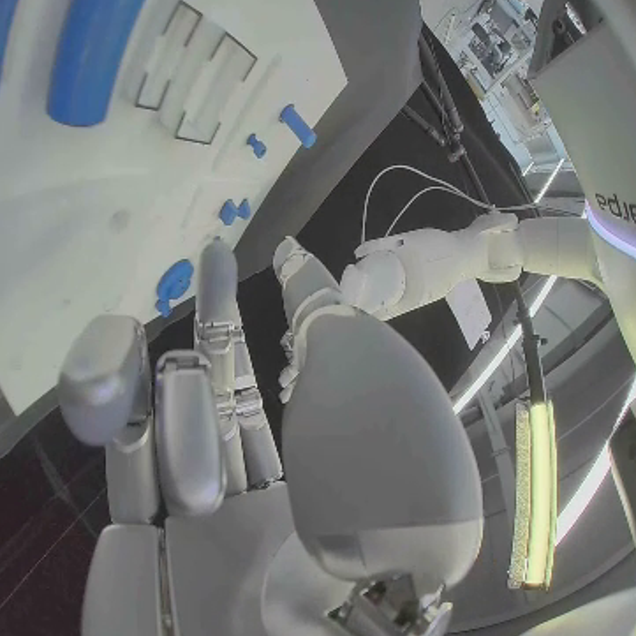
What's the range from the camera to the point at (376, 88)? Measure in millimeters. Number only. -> 364
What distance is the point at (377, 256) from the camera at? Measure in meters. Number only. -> 0.370
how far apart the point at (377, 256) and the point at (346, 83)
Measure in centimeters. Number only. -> 21.3
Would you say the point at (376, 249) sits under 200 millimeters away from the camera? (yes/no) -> no
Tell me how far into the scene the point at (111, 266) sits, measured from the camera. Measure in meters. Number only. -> 0.164
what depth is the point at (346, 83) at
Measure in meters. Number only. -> 0.279
